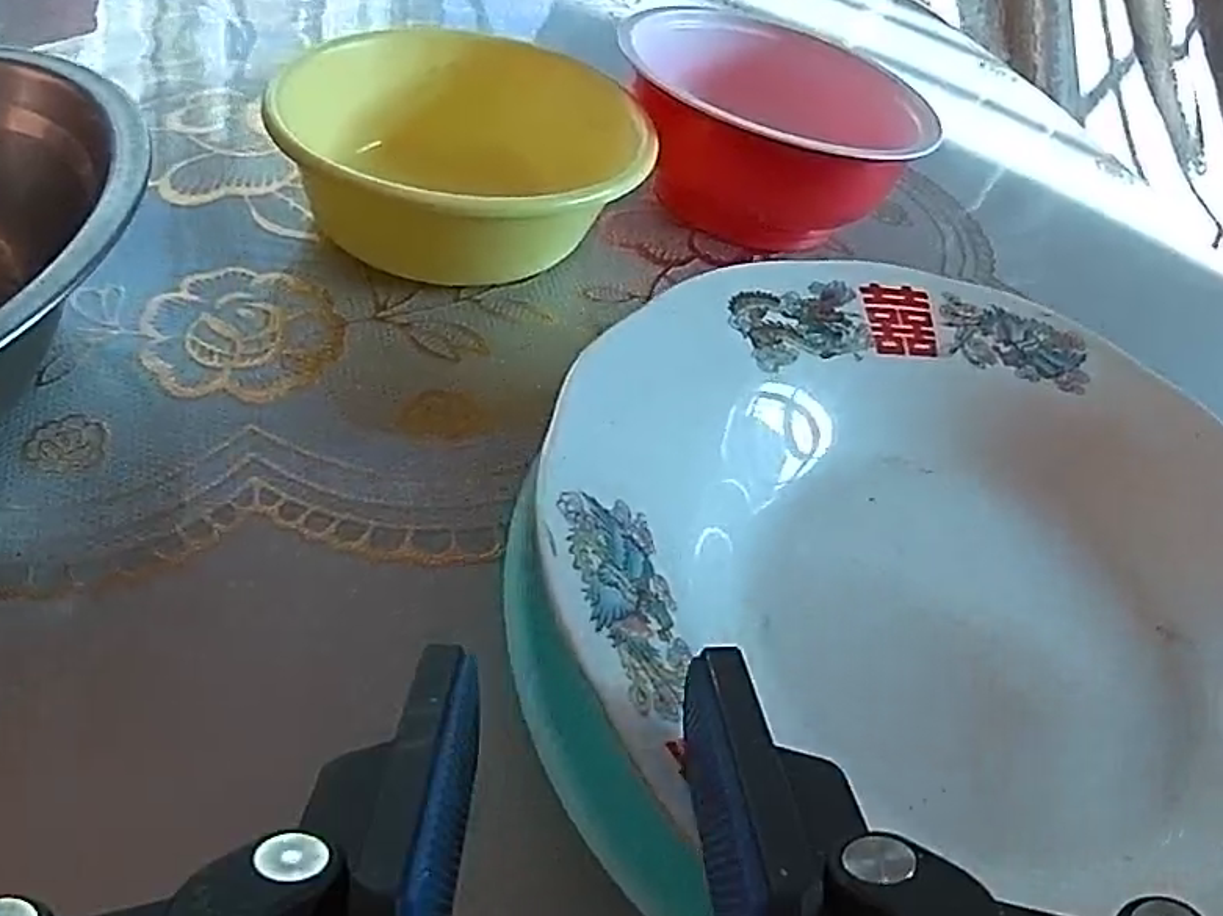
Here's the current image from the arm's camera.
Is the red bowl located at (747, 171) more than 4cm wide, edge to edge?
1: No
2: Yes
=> 2
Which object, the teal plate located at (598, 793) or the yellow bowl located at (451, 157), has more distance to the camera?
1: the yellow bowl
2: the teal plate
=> 1
